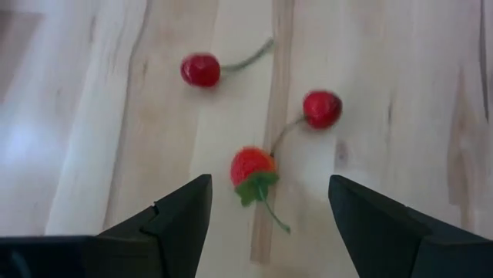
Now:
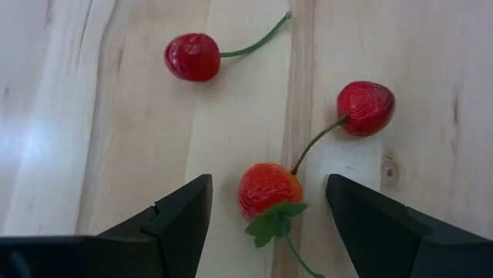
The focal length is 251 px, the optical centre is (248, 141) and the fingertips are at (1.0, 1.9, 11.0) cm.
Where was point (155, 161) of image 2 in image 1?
[168, 152]
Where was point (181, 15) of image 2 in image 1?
[192, 37]
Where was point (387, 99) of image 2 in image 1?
[335, 104]
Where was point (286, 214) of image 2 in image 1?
[263, 181]
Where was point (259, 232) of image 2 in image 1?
[245, 196]
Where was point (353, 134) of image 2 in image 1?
[314, 128]
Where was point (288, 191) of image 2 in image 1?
[266, 166]
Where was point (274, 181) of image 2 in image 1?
[256, 159]
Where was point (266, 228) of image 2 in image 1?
[250, 192]
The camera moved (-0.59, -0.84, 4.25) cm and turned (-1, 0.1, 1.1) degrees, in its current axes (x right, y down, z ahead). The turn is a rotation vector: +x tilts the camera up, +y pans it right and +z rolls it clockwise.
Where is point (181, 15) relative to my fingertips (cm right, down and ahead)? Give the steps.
Match in image 1: (192, 37)
Lens distortion: small
With the camera's turn undone = (192, 37) rotated by (1, -0.1, -1.1) degrees = (189, 33)
Disparity in y = 33 - 15 = 18 px
Pixels from centre = 33 - 141 = -108 px
Depth = (focal length * move down - pixels from centre * move ahead) / disparity = (251 * (-0.84) - (-108) * 4.25) / 18 = (-210.84 - (-459)) / 18 = 248.16 / 18 = 13.8 cm
Right of the camera = (x - centre x) * depth / focal length = (181 - 248) * 13.8 / 251 = -3.7 cm
Down from the camera = (y - centre y) * depth / focal length = (15 - 141) * 13.8 / 251 = -6.9 cm
From the fingertips = (right, down, depth) - fingertips = (-3.7, -6.9, 13.8) - (1.0, 1.9, 11.0) = (-4.7, -8.8, 2.8) cm
Would closing now pinch that exact spot? no
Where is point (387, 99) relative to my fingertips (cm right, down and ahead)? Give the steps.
Match in image 1: (335, 104)
Lens distortion: small
With the camera's turn undone = (335, 104) rotated by (1, -0.1, -1.1) degrees = (334, 98)
Disparity in x = 334 - 387 = -53 px
Pixels from centre = 334 - 248 = 86 px
Depth = (focal length * move right - pixels from centre * move ahead) / disparity = (251 * (-0.59) - 86 * 4.25) / (-53) = (-148.09 - 365.5) / (-53) = -513.59 / (-53) = 9.7 cm
Right of the camera = (x - centre x) * depth / focal length = (387 - 248) * 9.7 / 251 = 5.4 cm
Down from the camera = (y - centre y) * depth / focal length = (99 - 141) * 9.7 / 251 = -1.6 cm
From the fingertips = (right, down, depth) - fingertips = (5.4, -1.6, 9.7) - (1.0, 1.9, 11.0) = (4.4, -3.5, -1.3) cm
Would closing now pinch that exact spot? no
